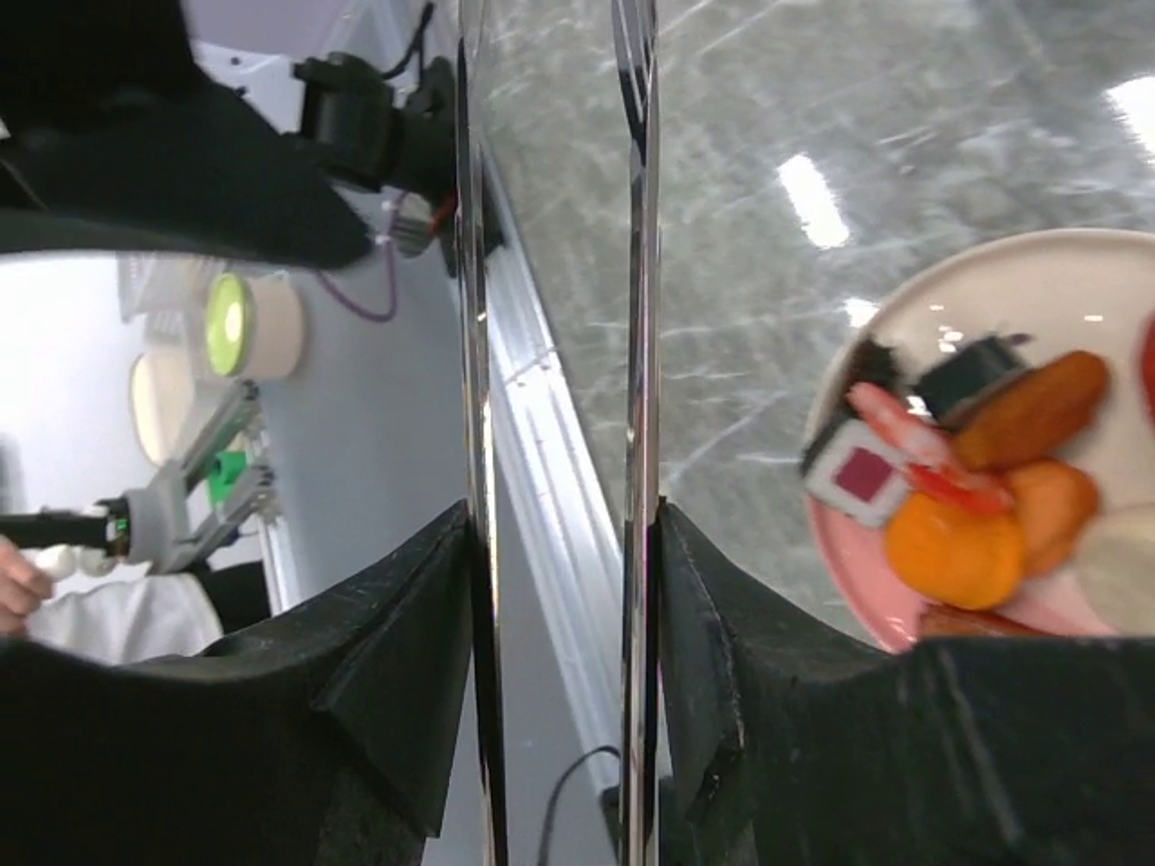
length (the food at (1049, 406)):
2.6 inches
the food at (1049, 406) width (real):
1.2 inches
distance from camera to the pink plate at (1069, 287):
11.6 inches
